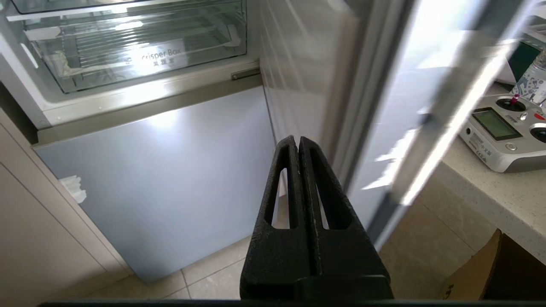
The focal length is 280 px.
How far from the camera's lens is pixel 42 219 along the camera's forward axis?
77.0 centimetres

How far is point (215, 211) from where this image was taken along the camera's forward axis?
3.261 feet

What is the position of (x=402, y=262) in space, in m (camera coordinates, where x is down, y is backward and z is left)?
(0.486, -1.214, -0.564)

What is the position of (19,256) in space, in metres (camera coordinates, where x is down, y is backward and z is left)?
(0.308, -0.810, 0.756)

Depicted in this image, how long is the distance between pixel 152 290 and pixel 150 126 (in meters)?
0.79

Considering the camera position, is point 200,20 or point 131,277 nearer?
point 200,20

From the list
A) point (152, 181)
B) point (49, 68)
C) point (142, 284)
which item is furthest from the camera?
point (142, 284)

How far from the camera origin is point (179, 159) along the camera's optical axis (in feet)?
2.50

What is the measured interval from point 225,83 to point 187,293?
844mm

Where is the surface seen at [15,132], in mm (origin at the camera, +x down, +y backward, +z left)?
(-45, -602, 571)

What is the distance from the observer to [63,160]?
0.60m

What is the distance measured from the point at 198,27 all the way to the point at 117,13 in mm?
171

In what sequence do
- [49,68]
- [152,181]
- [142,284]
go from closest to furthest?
[49,68]
[152,181]
[142,284]

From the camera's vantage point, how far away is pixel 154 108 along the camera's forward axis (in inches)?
26.10

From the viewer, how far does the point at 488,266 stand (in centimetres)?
85.2

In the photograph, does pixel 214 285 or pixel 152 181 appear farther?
pixel 214 285

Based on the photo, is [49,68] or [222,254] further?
[222,254]

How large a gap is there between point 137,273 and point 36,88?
0.73 meters

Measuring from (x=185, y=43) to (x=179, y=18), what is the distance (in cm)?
5.8

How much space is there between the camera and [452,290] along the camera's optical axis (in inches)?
39.80

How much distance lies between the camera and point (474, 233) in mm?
1329

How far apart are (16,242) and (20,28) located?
61.4cm

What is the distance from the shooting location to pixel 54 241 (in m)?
0.83
